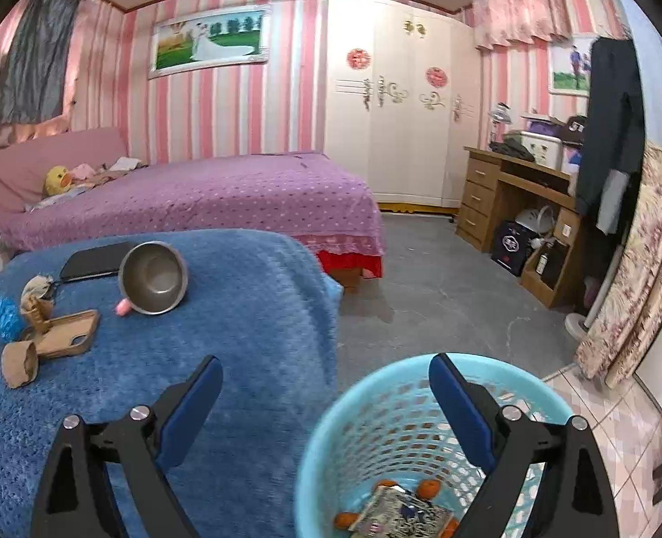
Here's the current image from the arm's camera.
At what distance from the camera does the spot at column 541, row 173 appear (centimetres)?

125.6 centimetres.

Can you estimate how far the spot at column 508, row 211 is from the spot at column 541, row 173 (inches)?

17.5 inches.

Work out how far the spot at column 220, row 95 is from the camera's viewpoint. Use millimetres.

2277 millimetres.

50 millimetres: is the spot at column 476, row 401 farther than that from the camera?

Yes.

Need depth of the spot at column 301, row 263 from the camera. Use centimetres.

44.3 centimetres.

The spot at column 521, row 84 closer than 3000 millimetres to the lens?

Yes.

